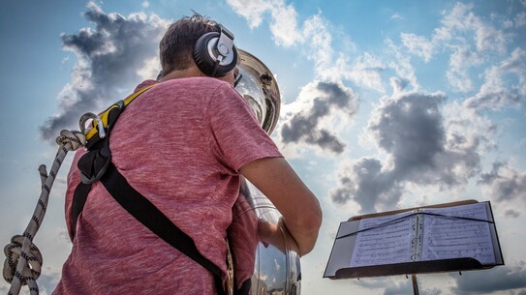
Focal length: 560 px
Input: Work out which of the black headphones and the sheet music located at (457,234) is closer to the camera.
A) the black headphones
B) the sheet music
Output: A
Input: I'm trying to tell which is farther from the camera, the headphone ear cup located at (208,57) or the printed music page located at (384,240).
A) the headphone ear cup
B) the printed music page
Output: B
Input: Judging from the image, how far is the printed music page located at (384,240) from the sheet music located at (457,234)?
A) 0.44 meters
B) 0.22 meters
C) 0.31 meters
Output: B
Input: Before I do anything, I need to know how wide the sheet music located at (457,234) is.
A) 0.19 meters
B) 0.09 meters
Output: A
